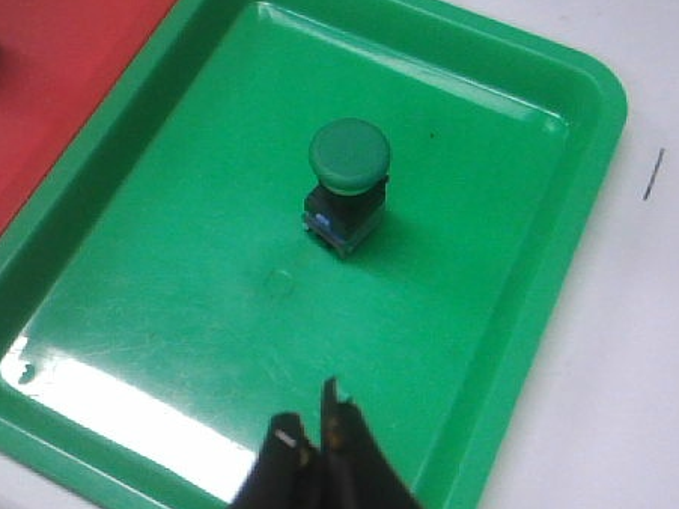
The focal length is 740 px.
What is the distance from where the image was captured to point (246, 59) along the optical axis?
455mm

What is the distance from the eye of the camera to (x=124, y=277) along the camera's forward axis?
38.7 centimetres

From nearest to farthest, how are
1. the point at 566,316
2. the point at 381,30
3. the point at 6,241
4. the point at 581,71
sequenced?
the point at 6,241
the point at 566,316
the point at 581,71
the point at 381,30

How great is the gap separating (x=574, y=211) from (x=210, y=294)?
0.194 metres

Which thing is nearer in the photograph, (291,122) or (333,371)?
(333,371)

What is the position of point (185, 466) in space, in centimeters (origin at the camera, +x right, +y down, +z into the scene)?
(-7.3, 10.0, 34.7)

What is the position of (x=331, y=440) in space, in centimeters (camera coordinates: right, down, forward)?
(-0.1, 2.5, 10.0)

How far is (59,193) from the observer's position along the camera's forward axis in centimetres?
37.7

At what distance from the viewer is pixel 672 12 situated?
0.489 meters

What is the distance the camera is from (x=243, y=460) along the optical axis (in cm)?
35.1

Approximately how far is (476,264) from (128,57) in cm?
22.5

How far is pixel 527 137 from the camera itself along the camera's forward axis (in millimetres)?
441

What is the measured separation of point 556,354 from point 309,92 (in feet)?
0.676

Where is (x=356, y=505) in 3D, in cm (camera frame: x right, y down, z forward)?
(0.2, 2.8, 8.3)

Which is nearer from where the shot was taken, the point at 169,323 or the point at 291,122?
the point at 169,323

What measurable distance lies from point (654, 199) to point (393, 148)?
0.485 feet

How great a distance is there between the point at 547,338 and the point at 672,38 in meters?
0.224

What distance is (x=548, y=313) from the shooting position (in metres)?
0.364

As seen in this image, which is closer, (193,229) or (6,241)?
(6,241)

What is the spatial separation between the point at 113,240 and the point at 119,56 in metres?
0.105

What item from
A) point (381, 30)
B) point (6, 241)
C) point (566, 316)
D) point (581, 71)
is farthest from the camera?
point (381, 30)

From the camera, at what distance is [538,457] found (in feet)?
1.184

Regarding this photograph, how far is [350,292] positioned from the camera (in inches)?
15.42
